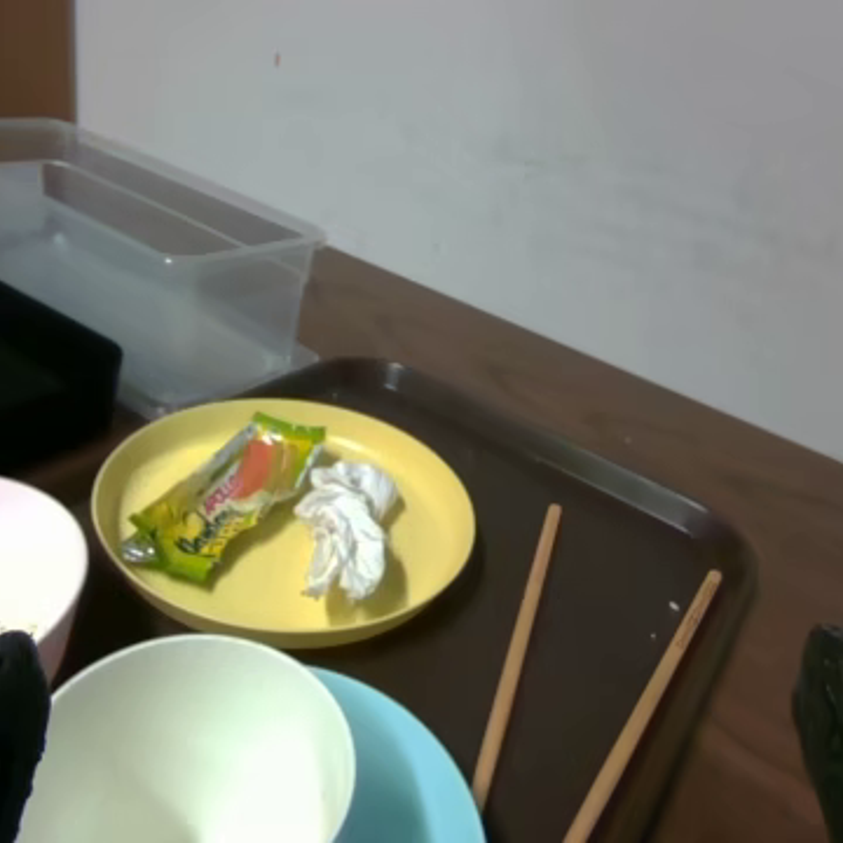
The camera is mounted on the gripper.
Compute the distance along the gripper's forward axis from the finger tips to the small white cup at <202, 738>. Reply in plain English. Projected onto the approach axis, the distance from the fingertips to the small white cup at <202, 738> comes to 9.4 cm.
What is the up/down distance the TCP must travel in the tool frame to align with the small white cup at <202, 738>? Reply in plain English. In the eye-in-hand camera, the up/down gap between the gripper's aim and the small white cup at <202, 738> is 11.0 cm down.
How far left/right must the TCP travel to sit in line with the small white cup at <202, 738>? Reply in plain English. Lining my fingers up with the small white cup at <202, 738> takes a sideways move of 6.1 cm left.
